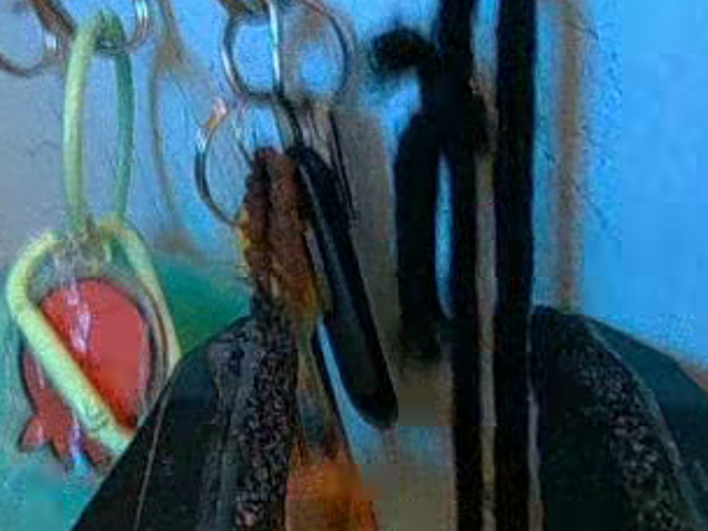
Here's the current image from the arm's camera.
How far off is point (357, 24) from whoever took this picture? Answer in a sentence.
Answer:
That's 11.7 cm.
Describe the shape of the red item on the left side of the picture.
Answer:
Rounded, with pointed tips at the bottom
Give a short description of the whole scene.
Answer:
Several items hang in front of a blue background, including metal rings, pale green loops with a red item, and an orange-brown item. Long black straps hang right of centre. Dark gripper fingers reach in from the bottom on both sides.
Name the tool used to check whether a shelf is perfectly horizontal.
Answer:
A spirit level
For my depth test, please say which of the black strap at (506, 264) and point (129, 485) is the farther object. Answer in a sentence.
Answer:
The black strap at (506, 264) is further.
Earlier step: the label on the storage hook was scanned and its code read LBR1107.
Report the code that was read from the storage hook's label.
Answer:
LBR1107
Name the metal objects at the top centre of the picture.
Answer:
Metal rings, like key rings
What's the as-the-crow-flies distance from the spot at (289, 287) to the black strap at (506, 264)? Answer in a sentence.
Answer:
I'd say 2.7 cm.
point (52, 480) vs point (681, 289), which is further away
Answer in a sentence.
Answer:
It's point (52, 480).
